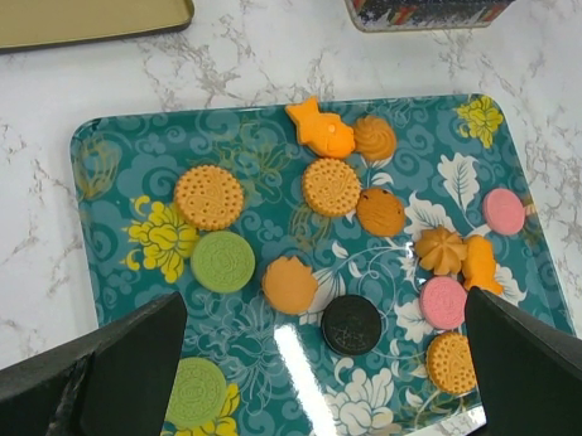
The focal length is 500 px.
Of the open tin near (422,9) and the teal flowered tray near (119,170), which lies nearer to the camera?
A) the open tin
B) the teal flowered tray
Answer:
B) the teal flowered tray
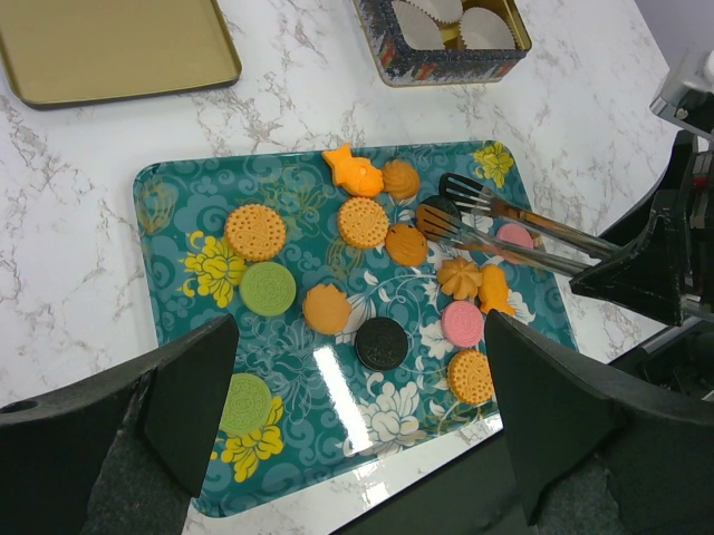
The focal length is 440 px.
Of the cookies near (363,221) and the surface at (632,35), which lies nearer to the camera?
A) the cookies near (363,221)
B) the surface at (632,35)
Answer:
A) the cookies near (363,221)
